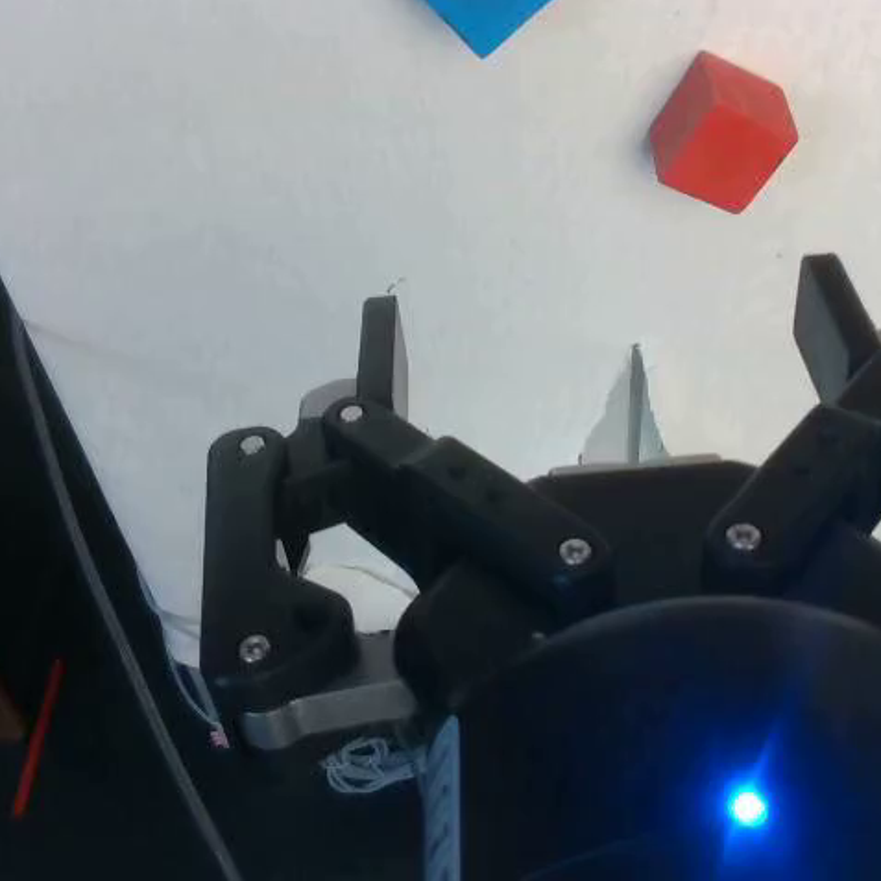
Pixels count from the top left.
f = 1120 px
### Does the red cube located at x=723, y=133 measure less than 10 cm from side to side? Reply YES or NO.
YES

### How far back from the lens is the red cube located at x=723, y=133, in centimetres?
53.6 cm

